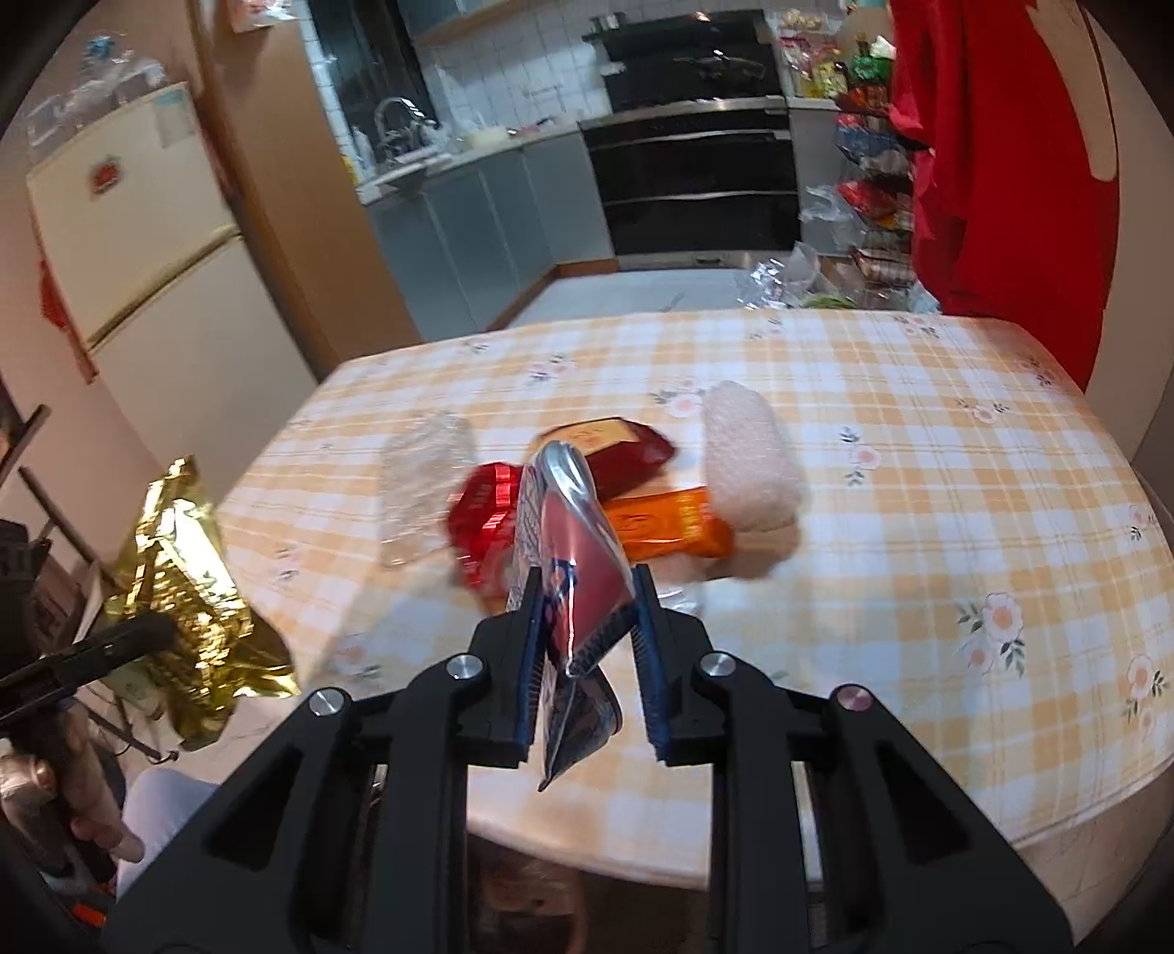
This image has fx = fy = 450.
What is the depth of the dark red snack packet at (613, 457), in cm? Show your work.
Physical size ≈ 8.6 cm
Endpoints: (560, 426), (650, 478)
Size in pixels = sqrt((650 - 560)^2 + (478 - 426)^2) = 104 px
Depth = focal length * physical size / size in pixels = 450 * 8.6 / 104 = 37.2 cm
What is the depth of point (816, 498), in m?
0.315
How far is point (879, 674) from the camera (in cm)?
20.9
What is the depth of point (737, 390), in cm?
33.7
